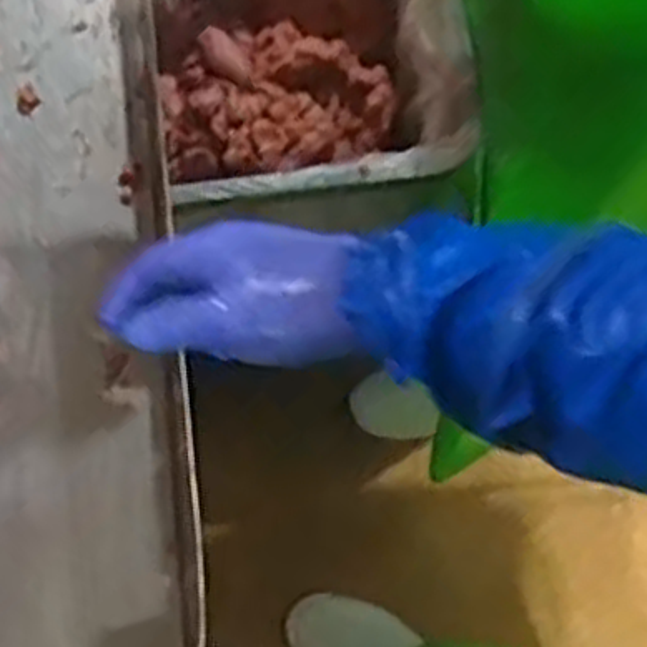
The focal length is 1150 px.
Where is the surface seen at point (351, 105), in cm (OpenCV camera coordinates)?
(2.7, -21.1, 113.7)

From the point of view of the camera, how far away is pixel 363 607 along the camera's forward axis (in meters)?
1.299

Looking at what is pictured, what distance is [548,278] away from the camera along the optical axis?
0.456m

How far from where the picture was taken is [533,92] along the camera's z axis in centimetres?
73.6

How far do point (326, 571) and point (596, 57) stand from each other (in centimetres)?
80.2

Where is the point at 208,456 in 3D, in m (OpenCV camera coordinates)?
(-0.131, 0.152, 1.307)

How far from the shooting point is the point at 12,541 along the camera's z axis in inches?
28.02

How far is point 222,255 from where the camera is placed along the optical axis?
0.549m

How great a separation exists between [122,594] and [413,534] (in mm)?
704

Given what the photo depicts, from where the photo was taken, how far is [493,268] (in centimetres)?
47.1

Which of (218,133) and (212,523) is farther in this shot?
(212,523)

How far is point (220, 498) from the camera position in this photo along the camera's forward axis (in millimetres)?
1309

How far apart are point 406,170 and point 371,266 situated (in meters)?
0.515

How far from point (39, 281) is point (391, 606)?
2.408 ft

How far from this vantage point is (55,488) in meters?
0.723

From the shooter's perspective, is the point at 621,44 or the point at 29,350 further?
the point at 29,350

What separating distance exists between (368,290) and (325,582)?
879 mm

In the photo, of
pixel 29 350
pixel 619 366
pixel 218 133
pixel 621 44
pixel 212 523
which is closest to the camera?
pixel 619 366

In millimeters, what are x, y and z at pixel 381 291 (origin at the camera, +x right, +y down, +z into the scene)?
(25, -13, 502)

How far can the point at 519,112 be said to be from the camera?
758 millimetres

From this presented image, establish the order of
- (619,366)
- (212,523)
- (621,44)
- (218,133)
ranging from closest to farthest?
(619,366), (621,44), (218,133), (212,523)

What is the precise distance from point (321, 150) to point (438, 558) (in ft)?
1.743

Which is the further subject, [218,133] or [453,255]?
[218,133]
